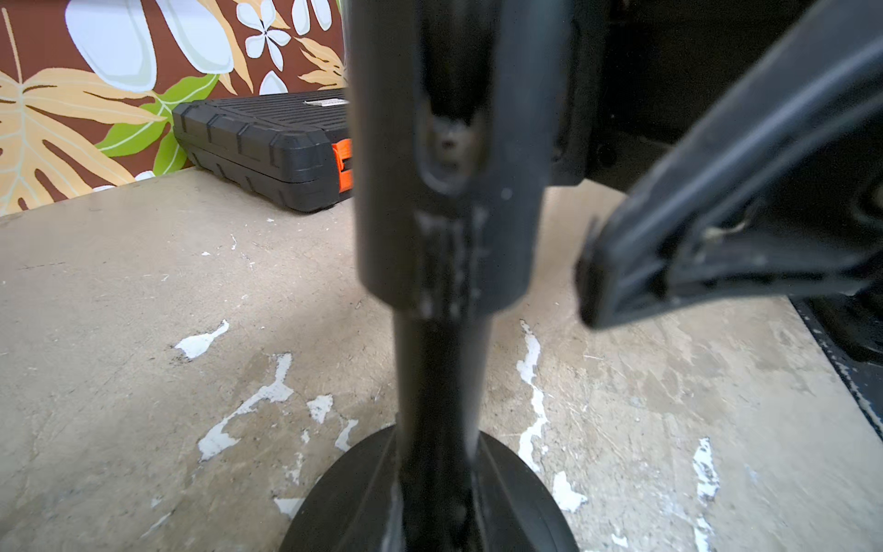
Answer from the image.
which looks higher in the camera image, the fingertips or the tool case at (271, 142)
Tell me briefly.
The tool case at (271, 142) is higher in the camera image.
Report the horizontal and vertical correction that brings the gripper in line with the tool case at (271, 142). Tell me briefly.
Roughly 16.5 cm left and 5.6 cm up.
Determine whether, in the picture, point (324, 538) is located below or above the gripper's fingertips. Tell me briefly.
Point (324, 538) appears below the gripper's fingertips in the picture.
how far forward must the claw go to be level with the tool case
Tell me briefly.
Estimated 26.5 cm.
